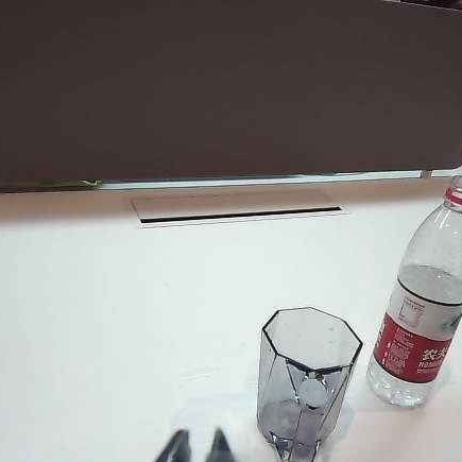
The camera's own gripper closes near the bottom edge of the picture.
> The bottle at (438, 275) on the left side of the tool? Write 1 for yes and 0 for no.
0
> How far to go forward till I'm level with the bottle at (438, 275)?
Approx. 0.292 metres.
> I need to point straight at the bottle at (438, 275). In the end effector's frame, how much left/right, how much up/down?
Right: 0.169 metres and down: 0.136 metres.
